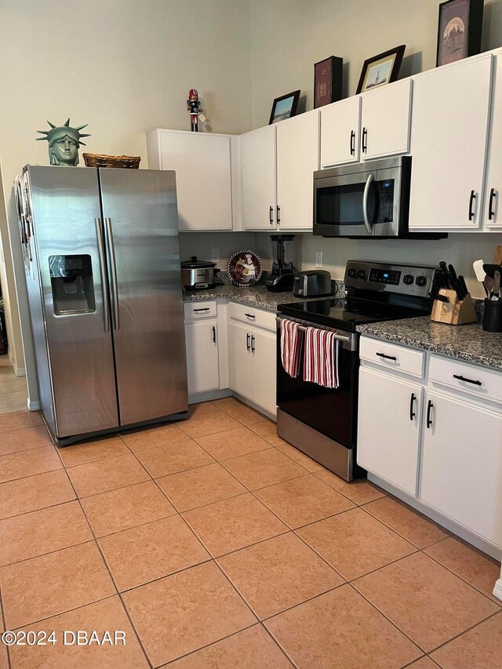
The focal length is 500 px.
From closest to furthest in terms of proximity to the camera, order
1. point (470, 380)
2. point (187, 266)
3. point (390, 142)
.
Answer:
1. point (470, 380)
2. point (390, 142)
3. point (187, 266)

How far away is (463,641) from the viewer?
1726mm

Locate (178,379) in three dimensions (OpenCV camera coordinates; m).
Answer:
(-0.53, 0.33, 3.68)

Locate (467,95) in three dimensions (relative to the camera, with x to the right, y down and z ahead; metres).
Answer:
(0.97, -1.07, 2.24)

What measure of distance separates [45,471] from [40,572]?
98 centimetres

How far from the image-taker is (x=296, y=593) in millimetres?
1972

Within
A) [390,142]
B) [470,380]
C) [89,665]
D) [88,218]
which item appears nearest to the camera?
[89,665]

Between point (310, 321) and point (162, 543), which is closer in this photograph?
point (162, 543)

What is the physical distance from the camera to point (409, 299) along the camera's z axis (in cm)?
293

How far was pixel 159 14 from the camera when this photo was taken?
3.98 m

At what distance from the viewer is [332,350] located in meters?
2.69

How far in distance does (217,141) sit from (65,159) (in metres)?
1.27

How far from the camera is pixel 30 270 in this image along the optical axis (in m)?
3.38

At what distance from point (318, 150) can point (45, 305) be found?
1983mm

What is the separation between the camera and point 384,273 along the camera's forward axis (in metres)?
3.10

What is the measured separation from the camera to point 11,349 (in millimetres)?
5391

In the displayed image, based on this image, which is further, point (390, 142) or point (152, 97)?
point (152, 97)

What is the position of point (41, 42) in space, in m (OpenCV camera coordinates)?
(-1.50, -2.10, 3.62)

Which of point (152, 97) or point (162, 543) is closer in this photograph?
point (162, 543)

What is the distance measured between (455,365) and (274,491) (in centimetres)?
120

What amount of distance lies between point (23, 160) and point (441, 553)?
366 cm

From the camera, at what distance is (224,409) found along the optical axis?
397cm

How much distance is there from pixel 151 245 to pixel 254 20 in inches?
94.7
